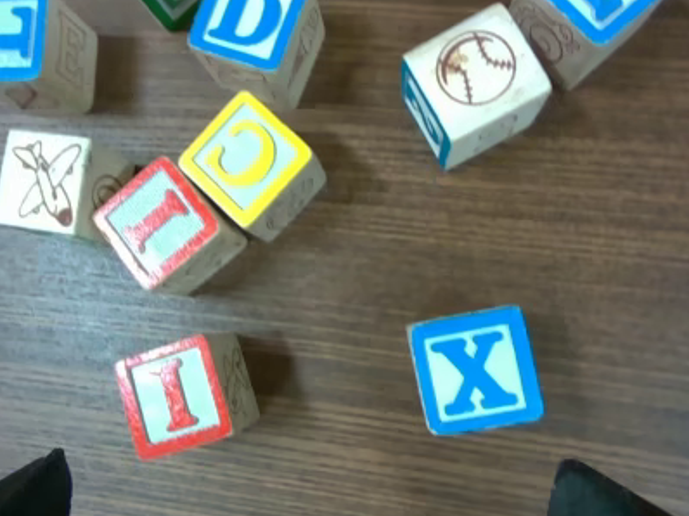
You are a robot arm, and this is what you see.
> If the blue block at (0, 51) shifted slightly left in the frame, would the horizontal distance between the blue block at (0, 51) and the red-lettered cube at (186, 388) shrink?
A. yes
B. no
B
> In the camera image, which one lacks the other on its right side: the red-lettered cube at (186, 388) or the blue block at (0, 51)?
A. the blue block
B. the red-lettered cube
B
